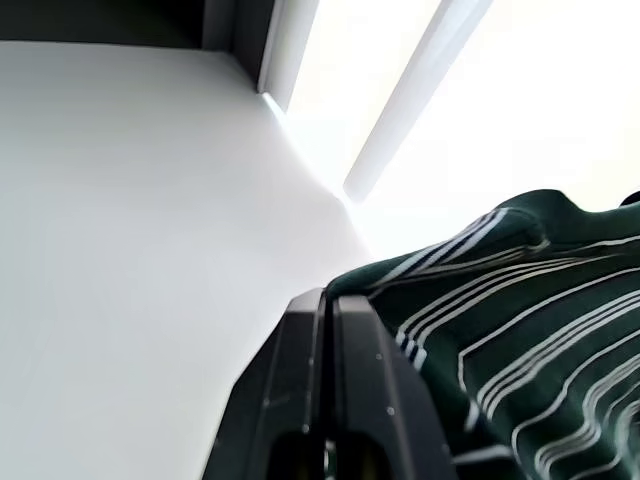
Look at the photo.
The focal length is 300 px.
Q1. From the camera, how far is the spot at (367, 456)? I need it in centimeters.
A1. 5.3 cm

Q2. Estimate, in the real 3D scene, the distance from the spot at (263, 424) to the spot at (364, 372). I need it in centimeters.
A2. 2.2 cm

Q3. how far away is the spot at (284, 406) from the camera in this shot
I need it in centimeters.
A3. 5.8 cm

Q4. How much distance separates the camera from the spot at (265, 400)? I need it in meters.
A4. 0.058 m

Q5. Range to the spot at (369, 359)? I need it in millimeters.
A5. 64 mm

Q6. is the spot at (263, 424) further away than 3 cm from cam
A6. Yes

